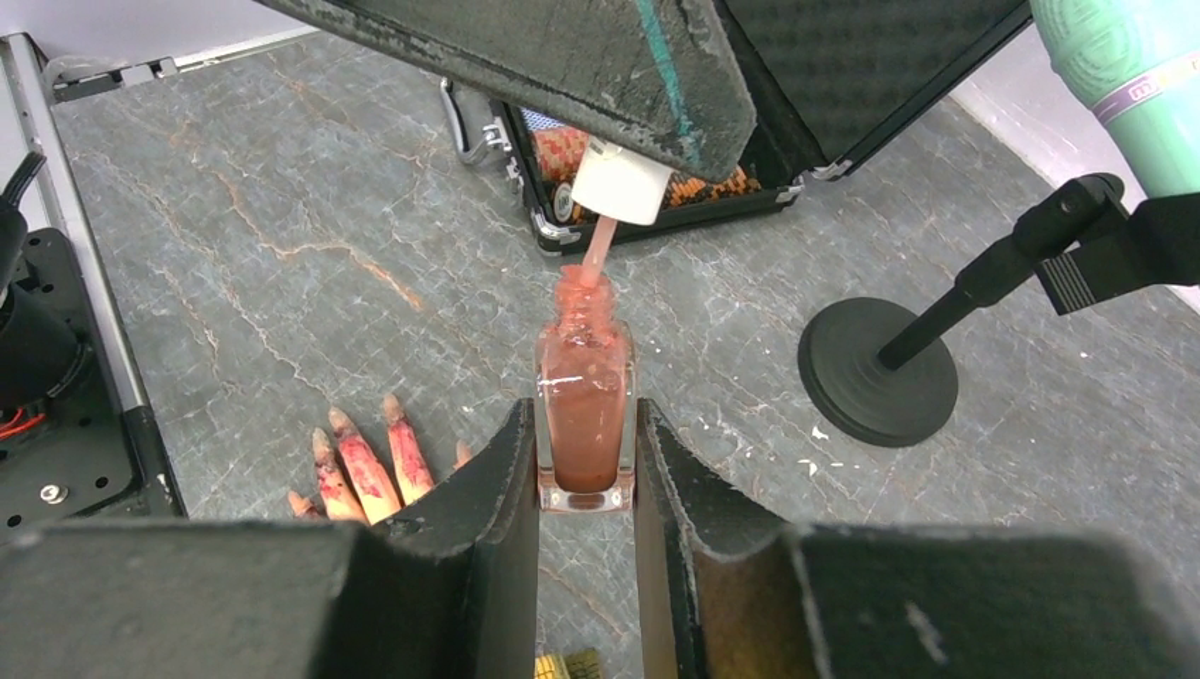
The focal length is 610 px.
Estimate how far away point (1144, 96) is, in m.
0.222
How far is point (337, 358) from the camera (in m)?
0.389
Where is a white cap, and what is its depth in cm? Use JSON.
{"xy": [619, 190], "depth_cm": 10.6}
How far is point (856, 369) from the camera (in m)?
0.408
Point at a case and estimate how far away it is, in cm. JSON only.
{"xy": [848, 62], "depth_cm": 45.3}
